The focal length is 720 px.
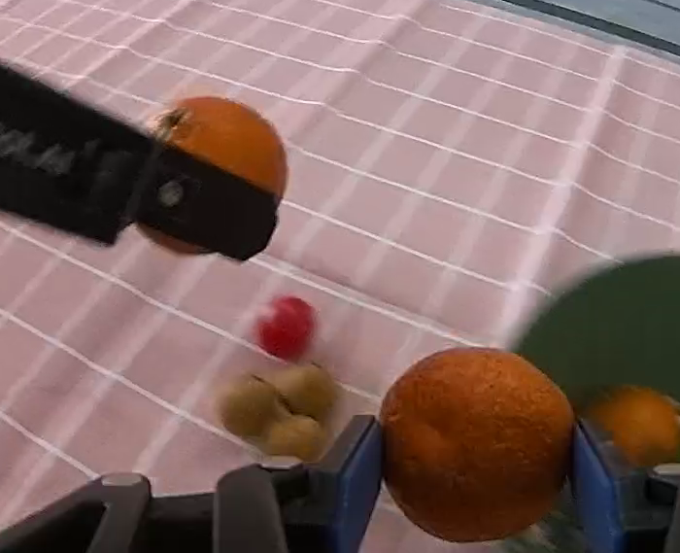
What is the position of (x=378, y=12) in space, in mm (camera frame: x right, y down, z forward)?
(26, -218, 576)

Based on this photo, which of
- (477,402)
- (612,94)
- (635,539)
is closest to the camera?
(635,539)

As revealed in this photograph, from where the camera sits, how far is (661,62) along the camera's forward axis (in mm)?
541

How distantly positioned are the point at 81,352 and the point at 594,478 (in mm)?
285

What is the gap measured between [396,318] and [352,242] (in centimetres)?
5.6

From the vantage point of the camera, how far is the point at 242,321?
0.36 metres

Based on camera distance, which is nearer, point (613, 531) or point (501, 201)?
point (613, 531)

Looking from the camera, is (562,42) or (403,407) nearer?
(403,407)

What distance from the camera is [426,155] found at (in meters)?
0.45

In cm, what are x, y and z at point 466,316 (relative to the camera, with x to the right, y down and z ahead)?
(6.3, 2.0, 36.1)

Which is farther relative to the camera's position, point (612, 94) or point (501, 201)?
point (612, 94)

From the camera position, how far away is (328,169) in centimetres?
43.7

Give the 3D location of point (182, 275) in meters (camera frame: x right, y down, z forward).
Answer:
(-0.084, 0.000, 0.379)

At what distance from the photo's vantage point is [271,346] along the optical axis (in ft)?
1.10

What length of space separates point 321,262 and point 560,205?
0.15 meters

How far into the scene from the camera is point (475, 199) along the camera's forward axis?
0.42 metres

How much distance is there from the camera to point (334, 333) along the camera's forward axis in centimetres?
35.3

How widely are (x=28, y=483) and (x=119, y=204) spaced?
0.793 ft

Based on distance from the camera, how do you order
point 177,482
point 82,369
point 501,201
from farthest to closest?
point 501,201 > point 82,369 > point 177,482

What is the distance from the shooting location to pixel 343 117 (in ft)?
1.56

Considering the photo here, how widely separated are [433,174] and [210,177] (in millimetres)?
305

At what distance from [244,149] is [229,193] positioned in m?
0.03

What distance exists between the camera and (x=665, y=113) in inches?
19.30
